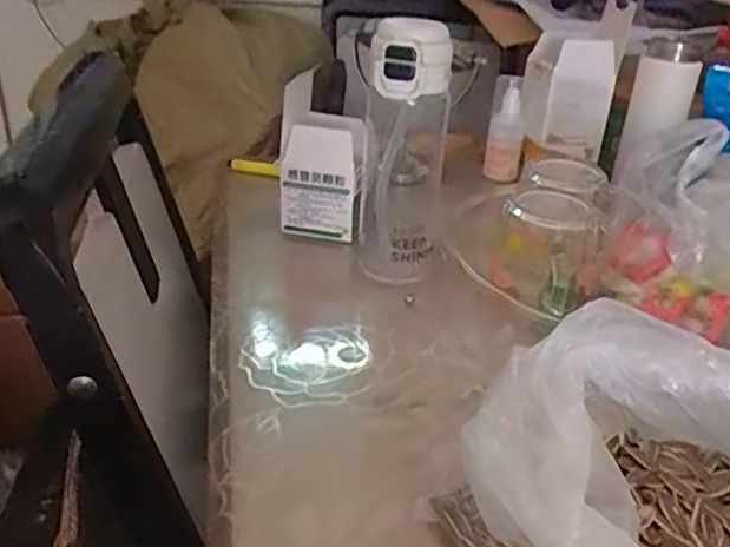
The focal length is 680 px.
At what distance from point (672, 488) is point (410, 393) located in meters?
0.182

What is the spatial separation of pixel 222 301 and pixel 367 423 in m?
0.211

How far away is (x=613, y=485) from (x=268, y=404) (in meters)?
0.234

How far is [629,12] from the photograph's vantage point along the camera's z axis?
2.748 feet

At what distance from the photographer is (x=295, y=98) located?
26.90 inches

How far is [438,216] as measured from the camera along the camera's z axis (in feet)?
2.423

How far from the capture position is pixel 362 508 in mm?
384

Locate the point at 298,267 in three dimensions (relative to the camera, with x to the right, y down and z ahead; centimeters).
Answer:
(-6.9, -0.7, 72.1)

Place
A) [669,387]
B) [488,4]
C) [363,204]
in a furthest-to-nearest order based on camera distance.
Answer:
[488,4]
[363,204]
[669,387]

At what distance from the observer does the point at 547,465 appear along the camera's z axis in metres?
0.294

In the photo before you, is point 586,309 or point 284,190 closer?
point 586,309

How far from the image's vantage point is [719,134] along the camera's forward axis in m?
0.490

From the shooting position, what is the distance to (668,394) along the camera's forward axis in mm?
360

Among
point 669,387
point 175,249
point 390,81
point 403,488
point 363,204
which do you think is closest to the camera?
point 669,387

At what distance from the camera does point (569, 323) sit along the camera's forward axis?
1.201ft

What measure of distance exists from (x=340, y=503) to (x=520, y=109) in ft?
2.178

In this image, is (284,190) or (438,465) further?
(284,190)

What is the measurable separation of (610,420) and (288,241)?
0.413 meters

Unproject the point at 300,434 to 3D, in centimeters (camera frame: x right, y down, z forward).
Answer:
(-4.1, 10.3, 43.9)

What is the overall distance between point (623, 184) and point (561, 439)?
12.87 inches

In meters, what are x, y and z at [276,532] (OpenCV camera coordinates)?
(-0.047, 0.139, 0.370)

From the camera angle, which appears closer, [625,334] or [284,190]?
[625,334]

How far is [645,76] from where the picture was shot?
797mm
